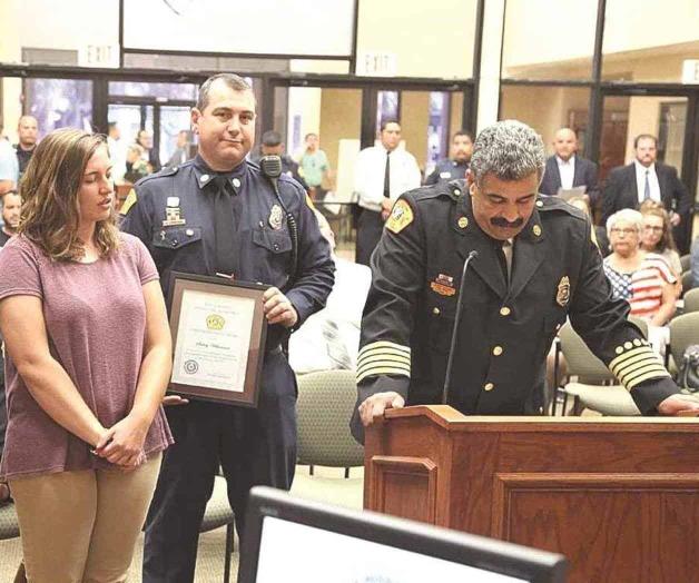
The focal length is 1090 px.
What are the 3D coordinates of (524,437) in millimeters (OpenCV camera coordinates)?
(300, 251, 1875)

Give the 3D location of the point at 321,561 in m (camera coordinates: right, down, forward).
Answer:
(-0.03, 0.29, 1.16)

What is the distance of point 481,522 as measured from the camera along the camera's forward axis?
6.16ft

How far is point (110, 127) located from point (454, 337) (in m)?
9.08

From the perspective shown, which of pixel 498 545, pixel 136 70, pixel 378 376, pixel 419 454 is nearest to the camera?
pixel 498 545

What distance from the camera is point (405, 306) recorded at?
8.18 feet

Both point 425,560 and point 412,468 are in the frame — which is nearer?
point 425,560

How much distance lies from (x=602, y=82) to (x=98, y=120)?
5067mm

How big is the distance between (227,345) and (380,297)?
0.52 metres

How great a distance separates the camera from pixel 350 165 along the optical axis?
1112cm

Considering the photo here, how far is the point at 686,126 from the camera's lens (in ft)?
36.3

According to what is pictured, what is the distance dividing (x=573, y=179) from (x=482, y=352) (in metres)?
7.58

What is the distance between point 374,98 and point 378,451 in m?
9.04

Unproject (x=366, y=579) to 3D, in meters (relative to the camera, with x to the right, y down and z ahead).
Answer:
(0.02, 0.30, 1.13)

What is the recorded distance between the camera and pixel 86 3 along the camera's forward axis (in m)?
10.9

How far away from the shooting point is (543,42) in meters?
11.2

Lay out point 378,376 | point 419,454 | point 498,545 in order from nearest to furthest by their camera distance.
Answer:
point 498,545 → point 419,454 → point 378,376

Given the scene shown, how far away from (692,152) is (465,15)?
106 inches

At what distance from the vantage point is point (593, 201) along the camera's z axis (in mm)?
9914

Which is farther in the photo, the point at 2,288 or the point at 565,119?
the point at 565,119

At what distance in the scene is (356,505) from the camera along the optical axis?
3.61 metres

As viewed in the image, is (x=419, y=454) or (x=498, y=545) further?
(x=419, y=454)

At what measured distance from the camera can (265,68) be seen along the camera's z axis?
35.8 feet
